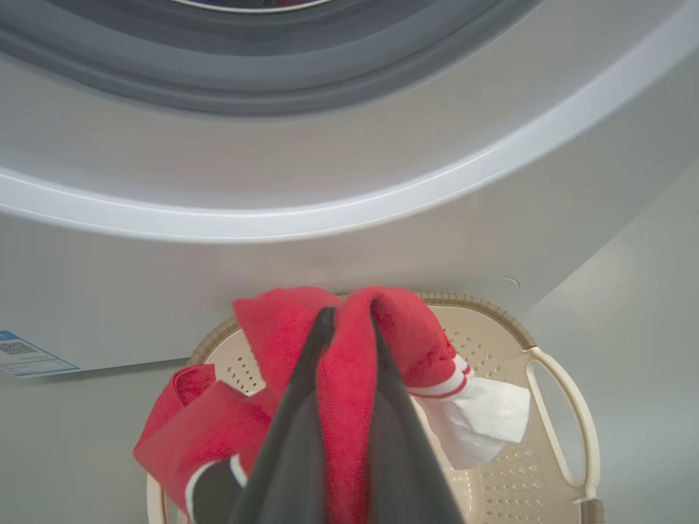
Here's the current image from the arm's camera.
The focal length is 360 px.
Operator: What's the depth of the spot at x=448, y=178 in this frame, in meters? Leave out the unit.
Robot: 0.22
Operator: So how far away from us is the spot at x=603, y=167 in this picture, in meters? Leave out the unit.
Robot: 0.22
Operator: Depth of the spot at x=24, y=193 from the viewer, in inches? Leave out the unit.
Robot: 7
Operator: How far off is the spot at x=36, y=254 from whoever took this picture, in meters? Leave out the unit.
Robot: 0.19
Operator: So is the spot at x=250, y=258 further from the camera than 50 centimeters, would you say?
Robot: no
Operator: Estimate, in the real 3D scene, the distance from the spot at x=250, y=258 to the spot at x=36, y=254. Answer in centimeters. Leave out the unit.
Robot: 12
